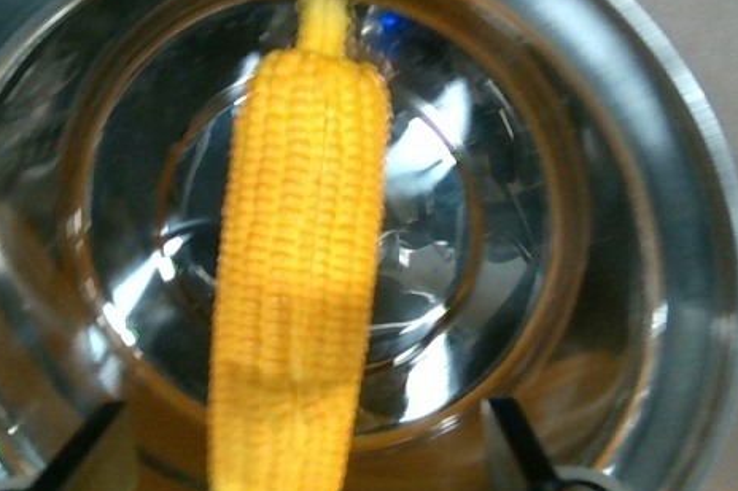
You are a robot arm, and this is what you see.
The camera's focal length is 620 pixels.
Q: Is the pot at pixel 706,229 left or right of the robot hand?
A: right
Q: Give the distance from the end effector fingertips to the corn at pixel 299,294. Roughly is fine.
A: 3 centimeters
